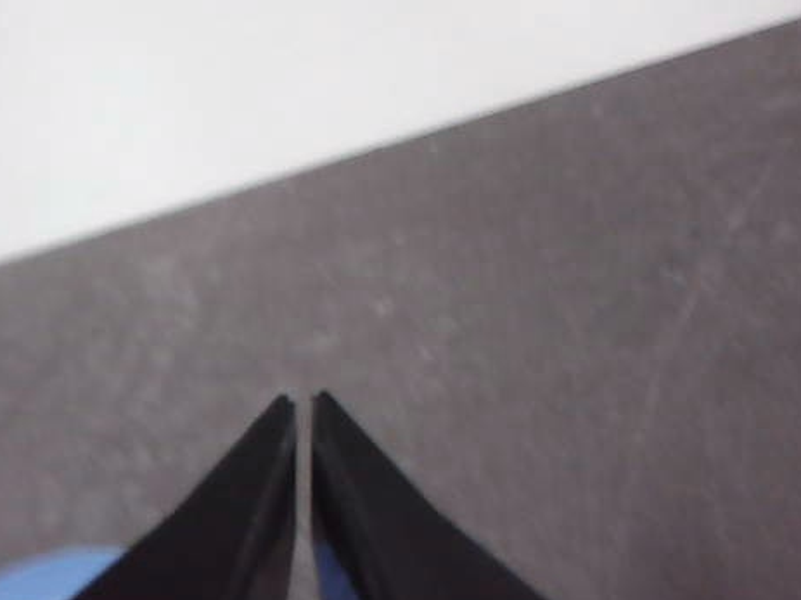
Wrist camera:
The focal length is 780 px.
Looking down the gripper's axis, the fingertips are behind the blue plate at pixel <18, 595> by 173 mm.
The alignment correction needed for the blue plate at pixel <18, 595> in the gripper's frame is 131 mm to the left and 216 mm down.
